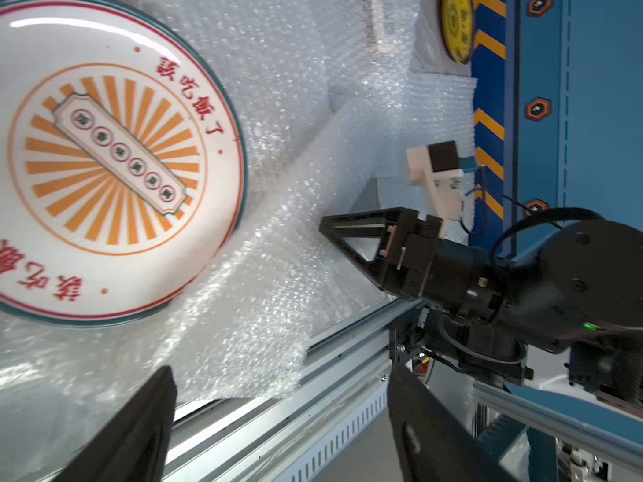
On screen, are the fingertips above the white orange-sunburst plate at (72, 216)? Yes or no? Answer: no
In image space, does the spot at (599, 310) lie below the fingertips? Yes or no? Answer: no
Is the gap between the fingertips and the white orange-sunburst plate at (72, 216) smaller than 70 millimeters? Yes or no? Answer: no
